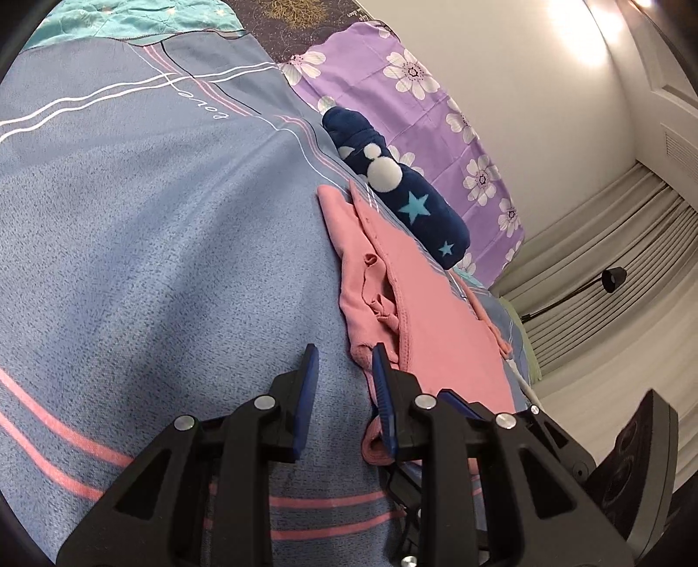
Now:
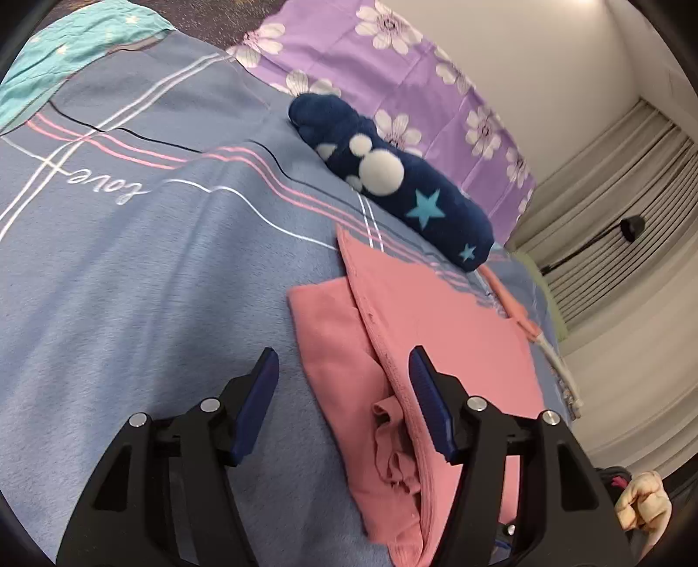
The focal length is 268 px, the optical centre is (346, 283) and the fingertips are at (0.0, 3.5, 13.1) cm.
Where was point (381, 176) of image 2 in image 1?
[383, 176]
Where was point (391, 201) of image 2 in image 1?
[389, 197]
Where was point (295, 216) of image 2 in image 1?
[324, 169]
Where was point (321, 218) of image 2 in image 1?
[340, 177]
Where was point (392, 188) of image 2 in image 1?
[391, 186]
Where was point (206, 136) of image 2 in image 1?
[266, 111]
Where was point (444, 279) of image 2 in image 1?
[424, 257]
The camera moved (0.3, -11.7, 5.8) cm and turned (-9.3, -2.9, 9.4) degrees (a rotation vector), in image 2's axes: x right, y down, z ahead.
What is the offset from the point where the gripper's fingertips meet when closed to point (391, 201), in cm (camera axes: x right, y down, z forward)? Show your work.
In image 1: (389, 197)
Lens distortion: small
Without the rotation = (389, 197) rotated by (9.3, 2.9, -9.4) degrees = (387, 137)
Shift in y = 137 - 201 = -64 px
Pixels from centre = 137 - 283 = -146 px
Depth = (focal length × move down - pixels from centre × move ahead) / shift = (268 × (-11.7) - (-146) × 5.8) / (-64) = (-3135.6 - (-846.8)) / (-64) = -2288.8 / (-64) = 35.8 cm
Right of the camera ≈ 6.3 cm
Down from the camera ≈ -11.4 cm
Offset = (right, down, depth) - fingertips = (6.3, -11.4, 35.8) - (0.0, 3.5, 13.1) = (6.3, -14.9, 22.7) cm
Would closing now pinch that exact spot? no
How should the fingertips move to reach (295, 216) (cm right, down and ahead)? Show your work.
In image 1: (324, 169)
Lens distortion: too large to triangulate
Depth by eye ≈ 19.7 cm
Right of the camera ≈ -3.8 cm
Down from the camera ≈ -5.1 cm
Offset = (right, down, depth) - fingertips = (-3.8, -5.1, 19.7) - (0.0, 3.5, 13.1) = (-3.8, -8.6, 6.6) cm
Would closing now pinch that exact spot? no
